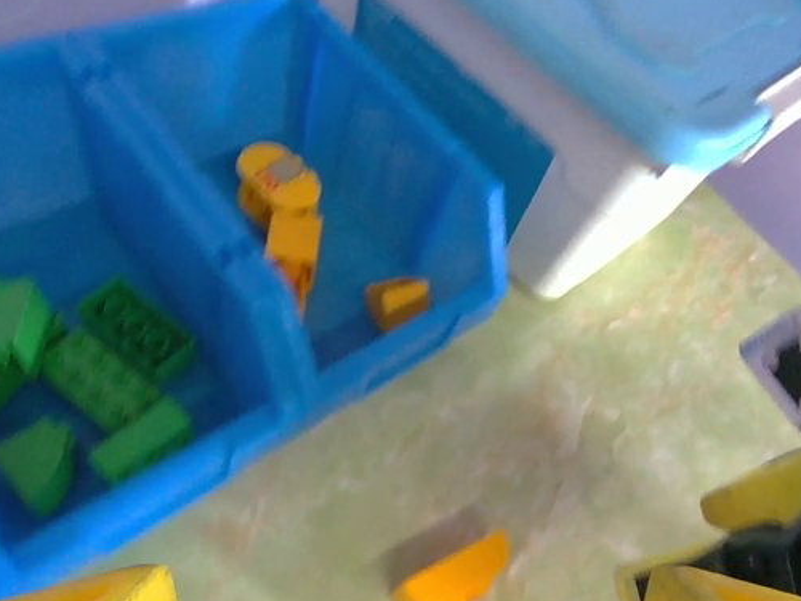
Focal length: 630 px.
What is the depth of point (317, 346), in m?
0.401
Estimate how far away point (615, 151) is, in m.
0.333
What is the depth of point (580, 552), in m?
0.376
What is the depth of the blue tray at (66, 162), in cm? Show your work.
Actual span ≈ 25.7 cm
Edge pixels: (118, 25), (215, 485)
Span in pixels = √((215 − 118)² + (485 − 25)²) = 470 px
Distance from the camera = focal length × actual span ÷ span in pixels = 630 × 25.7 ÷ 470 = 34.4 cm
